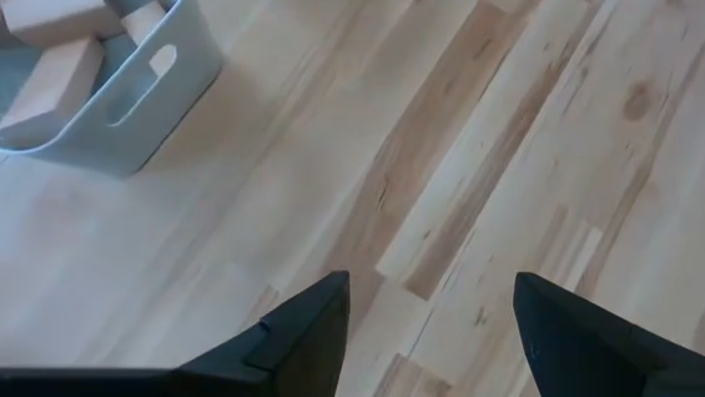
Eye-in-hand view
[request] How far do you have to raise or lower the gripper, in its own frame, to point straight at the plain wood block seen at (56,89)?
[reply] It's 4.9 cm up.
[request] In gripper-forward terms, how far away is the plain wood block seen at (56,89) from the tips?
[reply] Something like 13.5 cm.
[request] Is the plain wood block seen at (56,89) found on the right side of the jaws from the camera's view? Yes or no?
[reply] No.
